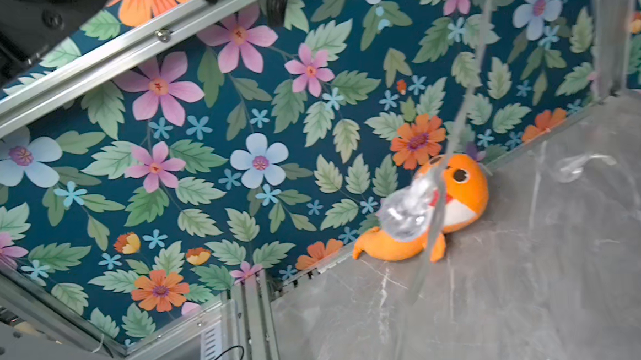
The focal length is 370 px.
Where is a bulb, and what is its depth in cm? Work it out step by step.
Pixel: (405, 210)
Edge pixels: (383, 230), (433, 196)
Apparent size = √((433 - 383)² + (230 - 196)²) = 60 px
Real size ≈ 8.6 cm
Distance from the camera = focal length · real size / apparent size = 370 · 8.6 / 60 = 53.0 cm
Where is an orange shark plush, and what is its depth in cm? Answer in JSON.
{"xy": [464, 175], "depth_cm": 52.2}
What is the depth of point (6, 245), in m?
0.528
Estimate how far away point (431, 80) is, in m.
0.603
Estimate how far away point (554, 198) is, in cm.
55.5
